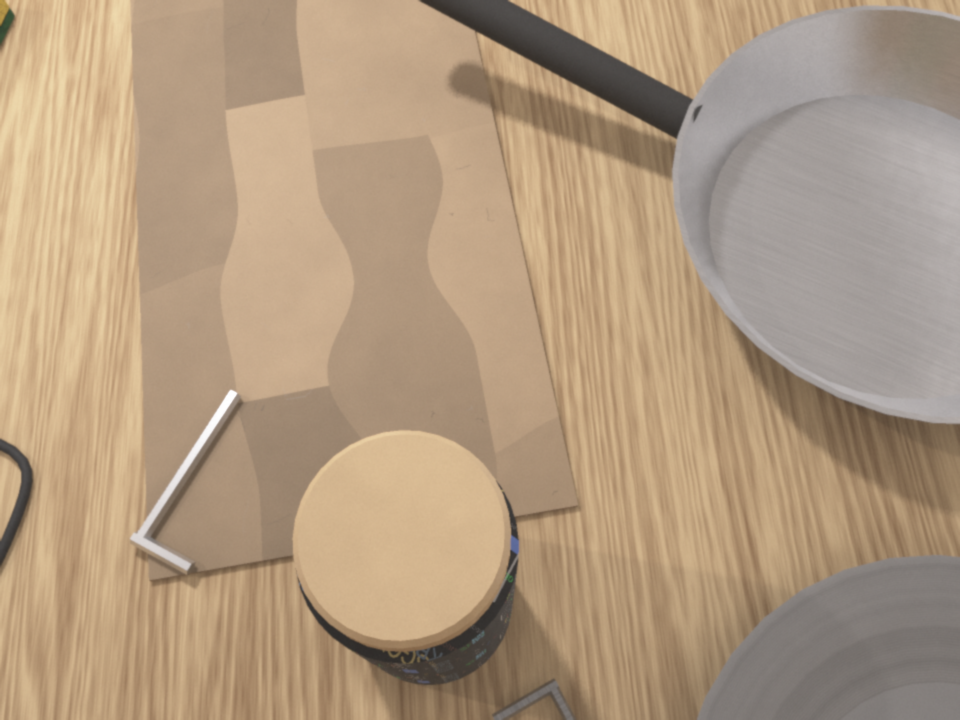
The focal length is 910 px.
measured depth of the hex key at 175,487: 436 mm.
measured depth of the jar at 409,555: 280 mm.
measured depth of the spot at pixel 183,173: 512 mm.
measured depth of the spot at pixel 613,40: 547 mm.
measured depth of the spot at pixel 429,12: 554 mm.
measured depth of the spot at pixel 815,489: 440 mm.
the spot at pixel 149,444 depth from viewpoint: 451 mm.
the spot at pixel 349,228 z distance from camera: 496 mm.
